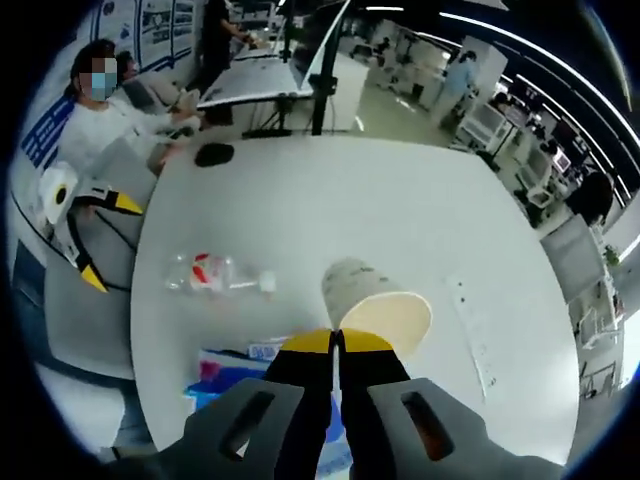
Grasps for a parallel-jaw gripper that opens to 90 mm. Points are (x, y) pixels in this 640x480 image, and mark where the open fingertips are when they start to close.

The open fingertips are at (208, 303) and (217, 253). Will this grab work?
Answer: Yes

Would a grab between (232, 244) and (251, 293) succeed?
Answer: No

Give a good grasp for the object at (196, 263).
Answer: [[210, 301], [218, 255]]

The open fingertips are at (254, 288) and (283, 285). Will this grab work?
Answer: Yes

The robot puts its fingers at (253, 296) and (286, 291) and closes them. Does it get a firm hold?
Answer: Yes

